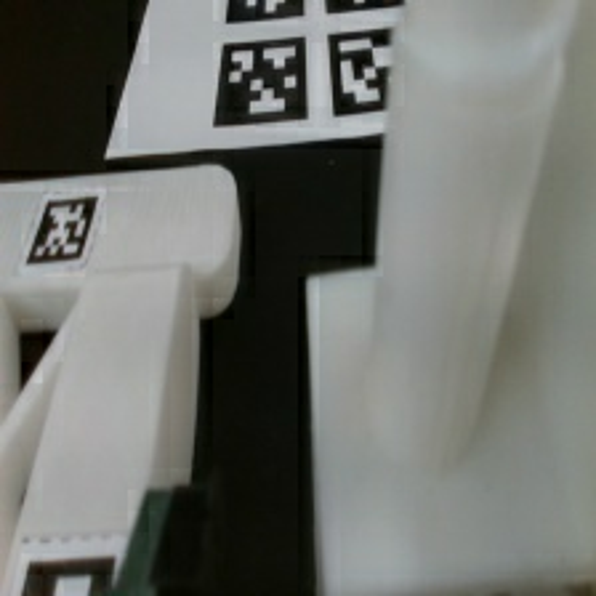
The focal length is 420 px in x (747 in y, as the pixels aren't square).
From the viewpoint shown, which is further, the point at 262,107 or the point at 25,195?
the point at 262,107

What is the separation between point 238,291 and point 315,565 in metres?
0.07

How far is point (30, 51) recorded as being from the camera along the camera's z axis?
258 millimetres

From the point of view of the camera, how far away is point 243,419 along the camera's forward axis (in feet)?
0.47

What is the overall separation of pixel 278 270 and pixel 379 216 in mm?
46

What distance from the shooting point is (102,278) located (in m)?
0.13

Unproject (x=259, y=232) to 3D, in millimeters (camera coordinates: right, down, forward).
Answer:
(-18, -15, 180)

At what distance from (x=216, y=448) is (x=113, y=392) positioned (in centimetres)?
3.6

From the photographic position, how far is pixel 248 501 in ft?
0.42

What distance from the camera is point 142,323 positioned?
12.4 cm

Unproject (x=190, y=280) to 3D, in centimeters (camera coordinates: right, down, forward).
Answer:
(-3.7, -0.2, 13.9)

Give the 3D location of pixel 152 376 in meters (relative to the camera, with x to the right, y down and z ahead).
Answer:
(-0.041, 0.013, 0.115)

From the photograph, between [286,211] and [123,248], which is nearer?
[123,248]

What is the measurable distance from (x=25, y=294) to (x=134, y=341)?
0.177 ft

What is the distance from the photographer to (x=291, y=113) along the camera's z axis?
0.22 metres

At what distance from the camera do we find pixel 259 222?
0.18m

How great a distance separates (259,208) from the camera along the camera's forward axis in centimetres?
18.6

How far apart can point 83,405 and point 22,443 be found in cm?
2.6

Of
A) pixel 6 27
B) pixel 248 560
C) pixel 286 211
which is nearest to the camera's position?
pixel 248 560

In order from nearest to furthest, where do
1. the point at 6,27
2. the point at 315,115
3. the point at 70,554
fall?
1. the point at 70,554
2. the point at 315,115
3. the point at 6,27

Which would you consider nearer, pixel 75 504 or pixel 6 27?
pixel 75 504

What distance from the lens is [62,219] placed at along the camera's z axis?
0.519ft
